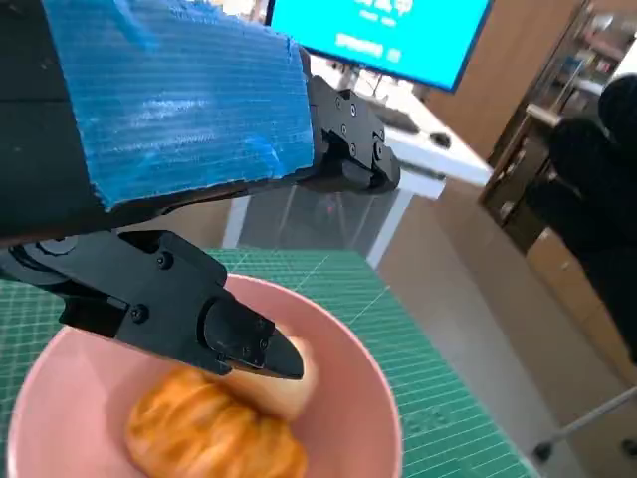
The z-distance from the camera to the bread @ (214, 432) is 22.6 cm.
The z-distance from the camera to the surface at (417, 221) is 263.1 cm.
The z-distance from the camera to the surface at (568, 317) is 221.6 cm.
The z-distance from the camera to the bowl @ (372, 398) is 25.4 cm.
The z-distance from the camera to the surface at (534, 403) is 153.8 cm.
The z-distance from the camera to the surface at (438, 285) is 204.5 cm.
